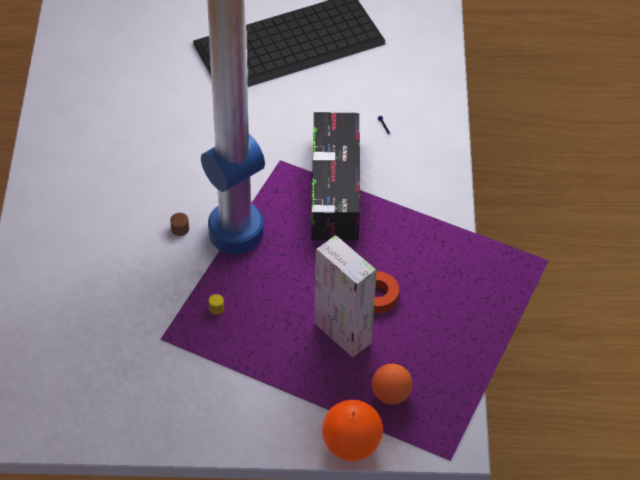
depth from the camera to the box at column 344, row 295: 2.08 metres
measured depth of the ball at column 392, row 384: 2.08 metres
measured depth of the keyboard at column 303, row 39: 2.55 metres
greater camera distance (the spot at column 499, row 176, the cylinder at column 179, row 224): the spot at column 499, row 176
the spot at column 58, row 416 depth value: 2.10 metres
